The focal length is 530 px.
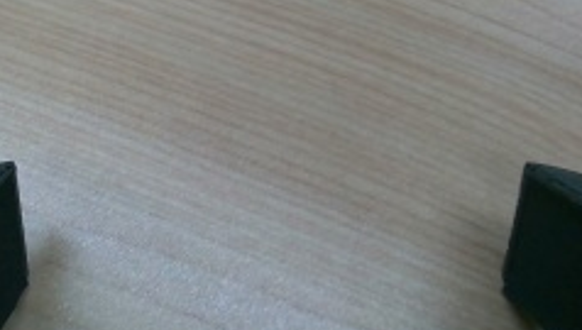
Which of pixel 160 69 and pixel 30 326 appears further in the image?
pixel 160 69

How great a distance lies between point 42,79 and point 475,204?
9.5 centimetres

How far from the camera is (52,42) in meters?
0.116

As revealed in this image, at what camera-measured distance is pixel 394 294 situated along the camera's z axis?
102 millimetres

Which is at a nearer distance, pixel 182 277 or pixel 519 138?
pixel 182 277

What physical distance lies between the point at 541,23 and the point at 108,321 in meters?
0.119

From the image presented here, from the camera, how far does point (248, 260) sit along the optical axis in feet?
0.330

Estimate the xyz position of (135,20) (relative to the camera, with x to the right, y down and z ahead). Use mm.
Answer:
(-37, -34, 122)

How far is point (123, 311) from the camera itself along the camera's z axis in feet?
0.307

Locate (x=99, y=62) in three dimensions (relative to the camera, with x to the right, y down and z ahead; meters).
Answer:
(-0.044, -0.023, 0.115)

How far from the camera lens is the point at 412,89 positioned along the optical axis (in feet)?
0.400

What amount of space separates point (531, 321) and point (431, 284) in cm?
1.8

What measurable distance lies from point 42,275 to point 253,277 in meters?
0.039

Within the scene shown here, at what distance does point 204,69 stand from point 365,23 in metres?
0.040

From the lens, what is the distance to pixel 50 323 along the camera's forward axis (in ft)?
0.297

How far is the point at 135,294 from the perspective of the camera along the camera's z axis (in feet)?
0.312

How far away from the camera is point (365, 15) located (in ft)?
0.425

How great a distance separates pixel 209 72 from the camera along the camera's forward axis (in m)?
0.118

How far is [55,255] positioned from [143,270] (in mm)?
17

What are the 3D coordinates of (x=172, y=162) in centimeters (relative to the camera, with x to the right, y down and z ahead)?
(-2.5, -0.1, 10.7)
